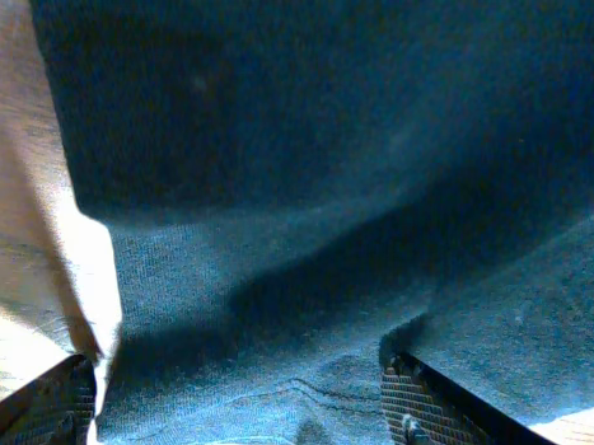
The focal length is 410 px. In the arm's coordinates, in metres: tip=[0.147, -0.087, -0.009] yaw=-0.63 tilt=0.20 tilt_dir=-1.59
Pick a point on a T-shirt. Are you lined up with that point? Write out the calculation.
T-shirt: pixel (356, 165)
Where the gripper would land: (236, 375)
Error right in the picture ~ 0.020 m
Error up in the picture ~ 0.052 m
Picture right, in the arm's axes = (cos(yaw), sin(yaw)) = (cos(-0.63), sin(-0.63)) = (0.808, -0.589)
Picture up, in the arm's axes = (-sin(yaw), cos(yaw)) = (0.589, 0.808)
Move = error right * picture right + error up * picture up = 0.020 * (0.808, -0.589) + 0.052 * (0.589, 0.808) = (0.047, 0.030) m
Target = tip + move = (0.147, -0.087) + (0.047, 0.030) = (0.194, -0.057) m
Distance to move = sqrt(0.047**2 + 0.030**2) = 0.056 m
Lined up (within 0.02 m)? 0.056 >= 0.02, so no
